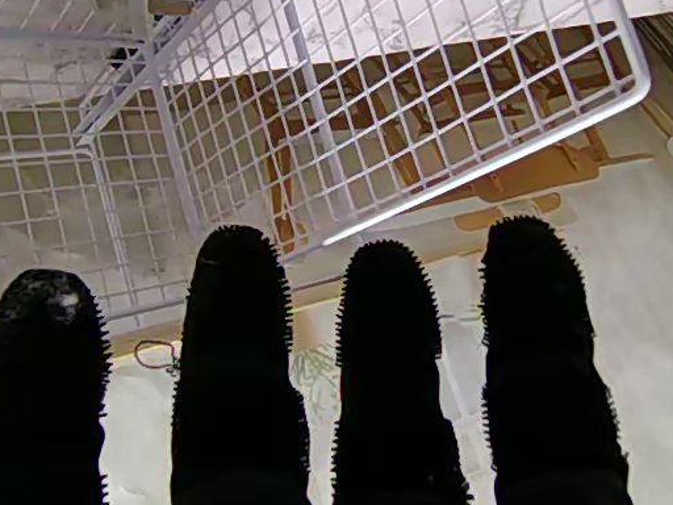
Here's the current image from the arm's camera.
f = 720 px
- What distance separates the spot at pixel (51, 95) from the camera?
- I'd estimate 0.479 meters.
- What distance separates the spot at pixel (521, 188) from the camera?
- I'd estimate 0.842 meters.
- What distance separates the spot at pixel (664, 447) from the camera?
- I'd estimate 0.752 meters.
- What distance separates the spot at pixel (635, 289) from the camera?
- I'd estimate 0.816 meters.
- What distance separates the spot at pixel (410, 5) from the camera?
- I'd estimate 0.486 meters.
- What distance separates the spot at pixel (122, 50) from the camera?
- I'd estimate 0.449 meters.
